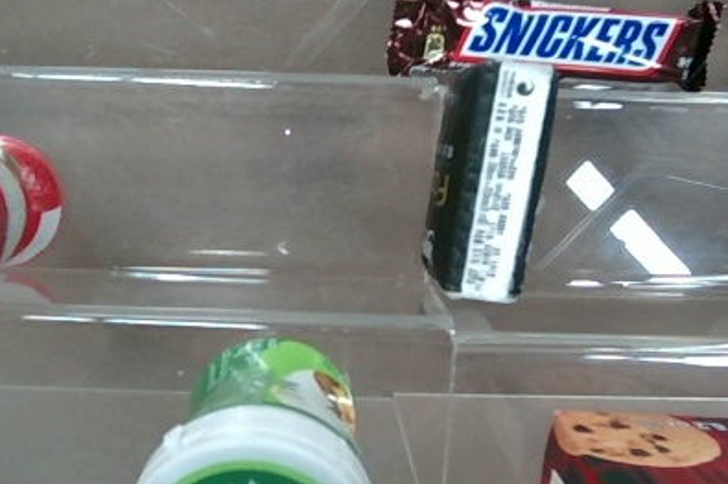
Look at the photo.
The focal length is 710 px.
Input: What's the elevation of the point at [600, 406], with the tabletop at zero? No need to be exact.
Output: 15 centimeters.
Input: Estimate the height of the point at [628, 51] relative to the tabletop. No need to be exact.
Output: 5 centimeters.
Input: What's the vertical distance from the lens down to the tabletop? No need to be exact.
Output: 36 centimeters.
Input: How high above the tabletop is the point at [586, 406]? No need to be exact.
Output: 15 centimeters.
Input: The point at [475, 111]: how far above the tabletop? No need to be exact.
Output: 14 centimeters.
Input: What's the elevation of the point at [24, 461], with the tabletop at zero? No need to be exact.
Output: 15 centimeters.
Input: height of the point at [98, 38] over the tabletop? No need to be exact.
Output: 0 centimeters.
